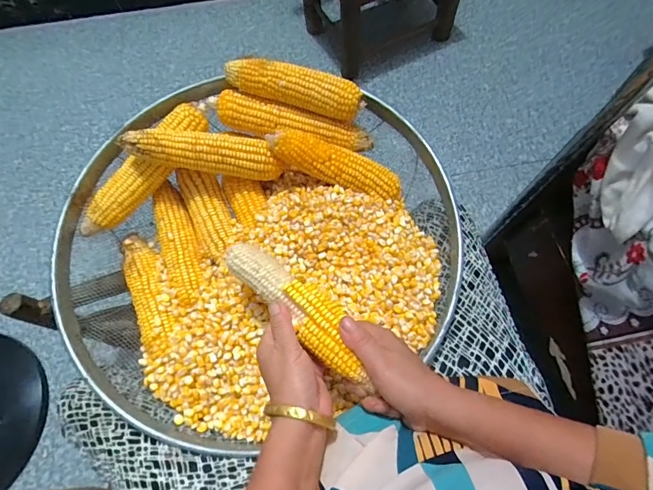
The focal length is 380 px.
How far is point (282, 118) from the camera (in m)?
0.539
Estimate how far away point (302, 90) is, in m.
0.519
